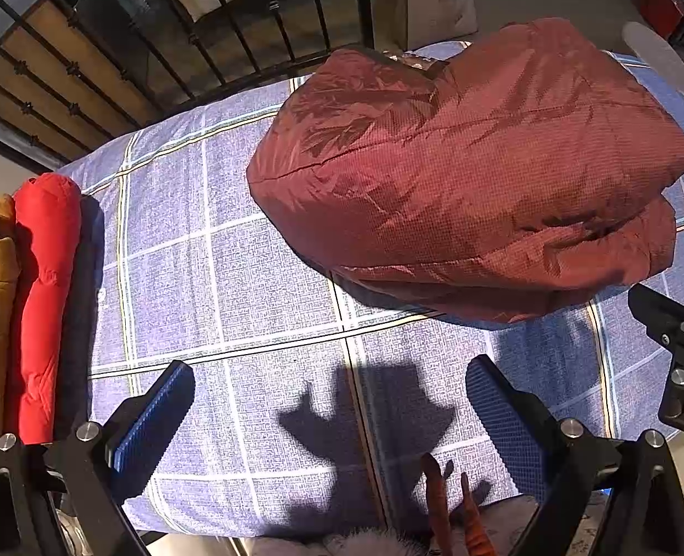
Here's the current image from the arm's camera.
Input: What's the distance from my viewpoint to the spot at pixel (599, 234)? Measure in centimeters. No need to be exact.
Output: 20 centimeters.
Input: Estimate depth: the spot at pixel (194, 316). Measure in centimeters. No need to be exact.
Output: 38 centimeters.
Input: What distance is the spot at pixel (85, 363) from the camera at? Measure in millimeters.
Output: 374 millimeters.
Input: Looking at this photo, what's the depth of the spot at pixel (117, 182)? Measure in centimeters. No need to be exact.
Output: 43 centimeters.
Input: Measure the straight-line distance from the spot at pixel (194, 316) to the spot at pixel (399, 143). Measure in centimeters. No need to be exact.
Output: 31 centimeters.
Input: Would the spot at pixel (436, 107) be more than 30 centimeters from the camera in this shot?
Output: No.
